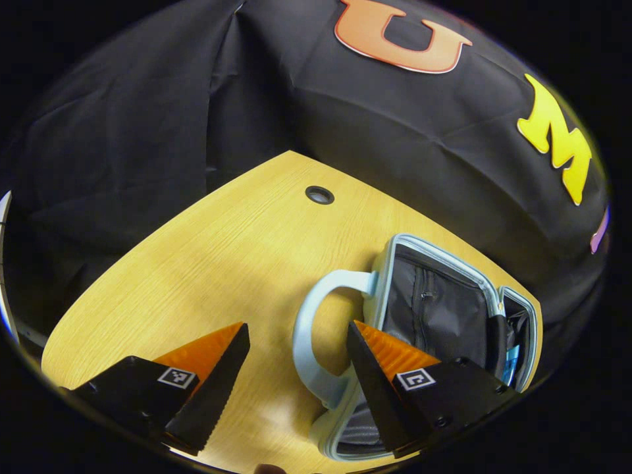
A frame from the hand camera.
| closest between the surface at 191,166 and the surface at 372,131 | the surface at 372,131 |
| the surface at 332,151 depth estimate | 0.44 m |
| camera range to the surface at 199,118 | 0.37 m |
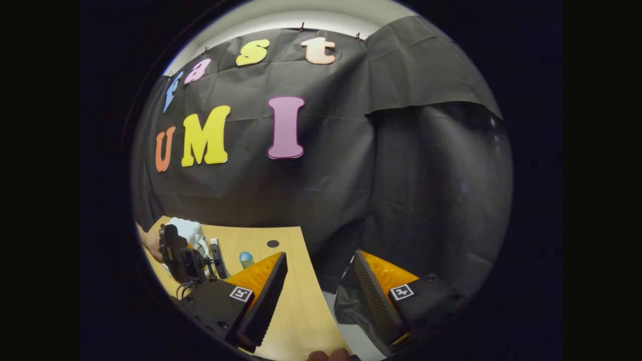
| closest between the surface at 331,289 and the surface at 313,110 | the surface at 313,110 |
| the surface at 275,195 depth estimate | 0.76 m |
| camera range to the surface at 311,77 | 0.61 m |
